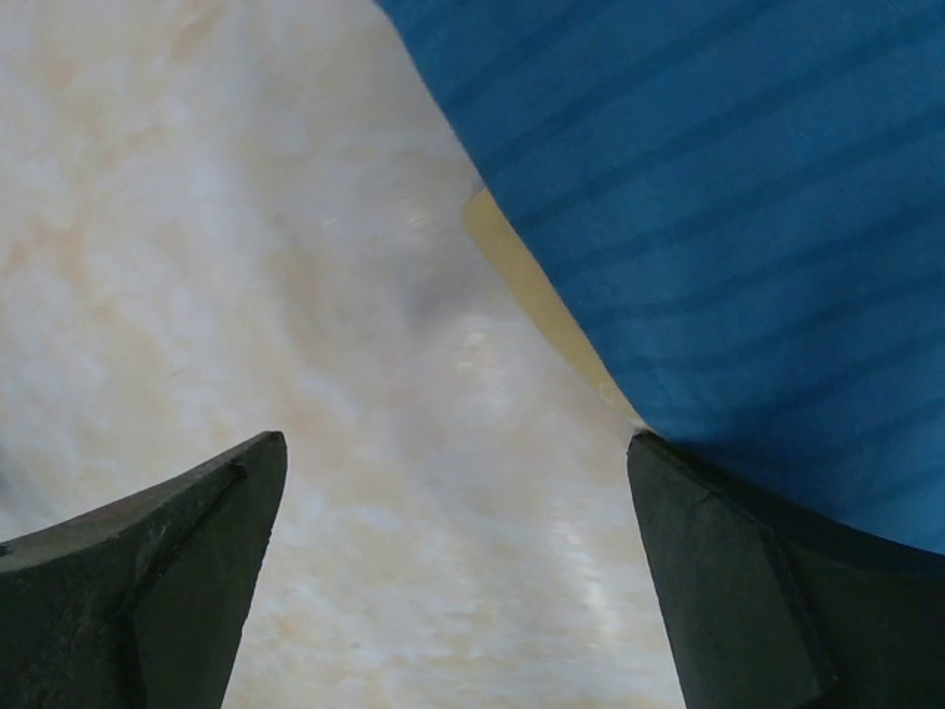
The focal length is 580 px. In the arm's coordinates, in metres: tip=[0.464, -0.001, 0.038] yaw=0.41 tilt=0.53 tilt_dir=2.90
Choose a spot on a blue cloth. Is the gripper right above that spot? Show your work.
Blue cloth: at (716, 170)
Where the gripper would land: (490, 394)
Offset right in the image: about 0.047 m
Offset up in the image: about 0.072 m
Image right, in the arm's axes = (cos(yaw), sin(yaw)) = (cos(0.41), sin(0.41)) = (0.917, 0.399)
Image up, in the arm's axes = (-sin(yaw), cos(yaw)) = (-0.399, 0.917)
Move = offset right * image right + offset up * image up = 0.047 * (0.917, 0.399) + 0.072 * (-0.399, 0.917) = (0.014, 0.085) m
Goal = tip + move = (0.464, -0.001) + (0.014, 0.085) = (0.478, 0.084) m
Length of the move = sqrt(0.014^2 + 0.085^2) = 0.086 m
Lined up (within 0.02 m)? 0.086 >= 0.02, so no
